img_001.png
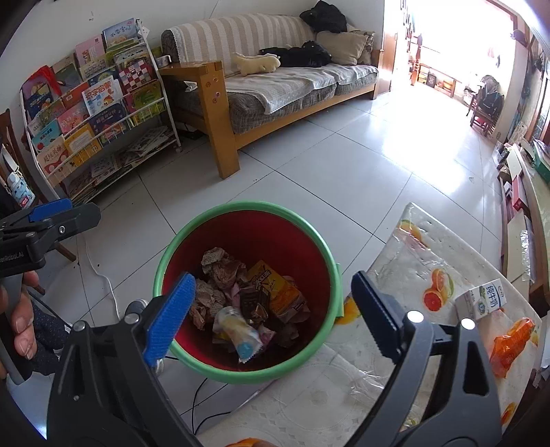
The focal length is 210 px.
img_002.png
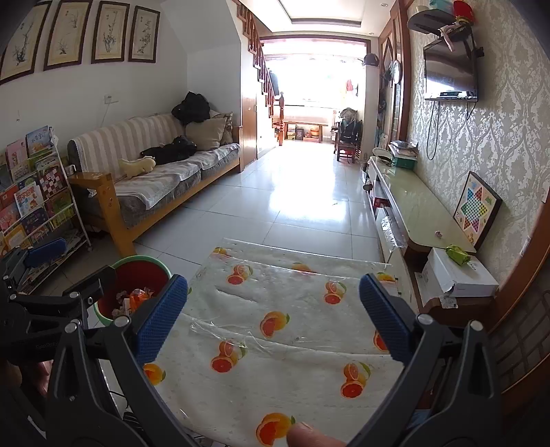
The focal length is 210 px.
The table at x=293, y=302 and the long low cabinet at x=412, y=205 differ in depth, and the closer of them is the table.
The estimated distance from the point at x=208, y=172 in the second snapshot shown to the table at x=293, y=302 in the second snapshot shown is 166.5 centimetres.
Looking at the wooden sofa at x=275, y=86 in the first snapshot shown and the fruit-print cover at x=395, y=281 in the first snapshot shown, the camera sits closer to the fruit-print cover.
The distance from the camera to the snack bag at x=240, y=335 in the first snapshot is 23.6 centimetres.
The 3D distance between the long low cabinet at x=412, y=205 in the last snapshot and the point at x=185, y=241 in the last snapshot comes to 145.9 centimetres.
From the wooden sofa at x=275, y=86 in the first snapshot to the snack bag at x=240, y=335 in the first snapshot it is 108.6 centimetres.
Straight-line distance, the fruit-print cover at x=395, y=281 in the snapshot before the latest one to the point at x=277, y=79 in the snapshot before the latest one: 116.5 centimetres.
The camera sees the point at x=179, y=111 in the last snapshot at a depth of 199.3 centimetres.
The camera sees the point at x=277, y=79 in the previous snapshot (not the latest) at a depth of 102.5 centimetres.
